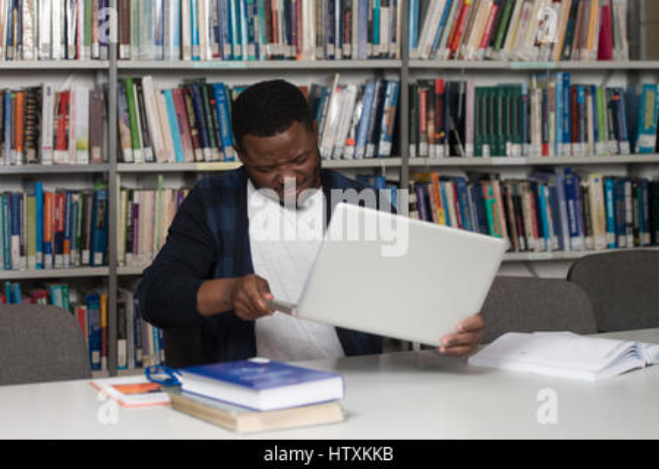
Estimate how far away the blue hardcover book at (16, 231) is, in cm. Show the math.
Edges: (15, 193), (15, 269)
Real size ≈ 23.7 cm
Size in the image = 269 − 193 = 76 px
Focal length ≈ 960 px
Distance = focal length × real size / size in the image = 960 × 23.7 / 76 = 299.4 cm
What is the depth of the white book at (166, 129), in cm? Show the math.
Edges: (158, 87), (171, 162)
Real size ≈ 24.5 cm
Size in the image = √((171 − 158)² + (162 − 87)²) = 76 px
Distance = focal length × real size / size in the image = 960 × 24.5 / 76 = 309.5 cm
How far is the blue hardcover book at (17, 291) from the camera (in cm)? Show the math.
Edges: (16, 282), (18, 304)
Real size ≈ 7.0 cm
Size in the image = √((18 − 16)² + (304 − 282)²) = 22 px
Distance = focal length × real size / size in the image = 960 × 7.0 / 22 = 305.5 cm
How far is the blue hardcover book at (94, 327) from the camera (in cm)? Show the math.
Edges: (92, 293), (96, 370)
Real size ≈ 24.9 cm
Size in the image = √((96 − 92)² + (370 − 293)²) = 77 px
Distance = focal length × real size / size in the image = 960 × 24.9 / 77 = 310.4 cm
